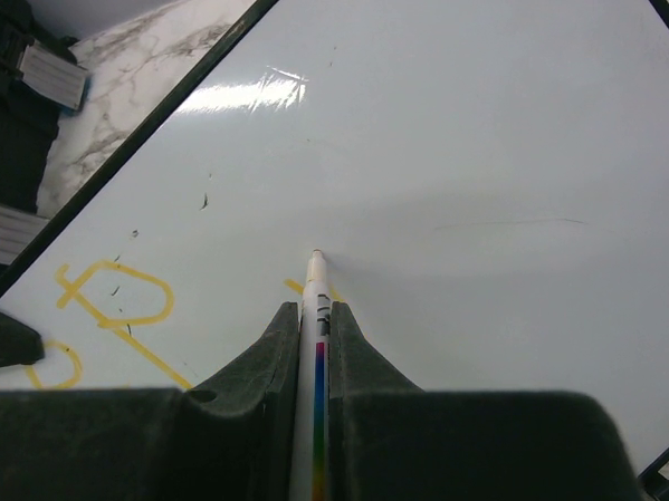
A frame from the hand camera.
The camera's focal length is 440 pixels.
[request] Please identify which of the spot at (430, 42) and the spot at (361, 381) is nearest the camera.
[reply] the spot at (361, 381)
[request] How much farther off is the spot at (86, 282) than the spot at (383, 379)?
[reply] 9.4 centimeters
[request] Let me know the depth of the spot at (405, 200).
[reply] 20.3 centimeters
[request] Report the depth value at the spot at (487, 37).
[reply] 20.5 centimeters
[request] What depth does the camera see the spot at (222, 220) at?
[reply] 18.3 centimeters
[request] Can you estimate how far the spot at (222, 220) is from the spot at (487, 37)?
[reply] 14.9 centimeters
